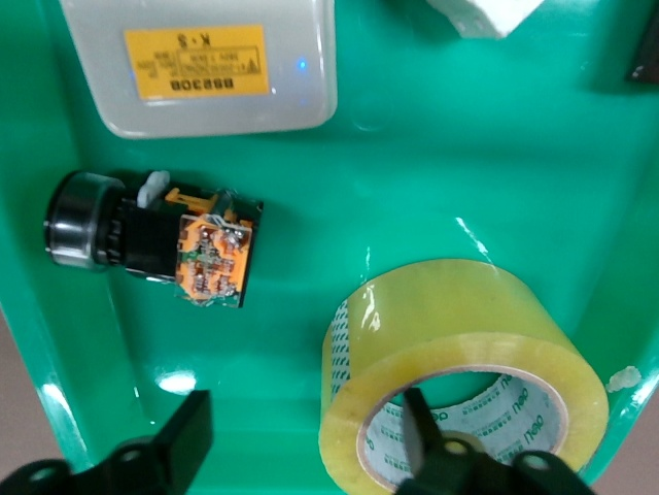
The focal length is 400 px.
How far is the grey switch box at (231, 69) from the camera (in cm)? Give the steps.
Actual size ~ 5.6 cm
Opposite edges: (82, 69), (335, 69)
Size in pixels = 335 - 82 = 253 px
Depth = focal length * actual size / size in pixels = 400 * 5.6 / 253 = 8.9 cm
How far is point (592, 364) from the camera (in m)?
0.182
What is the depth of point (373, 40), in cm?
13.0
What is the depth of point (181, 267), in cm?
13.8
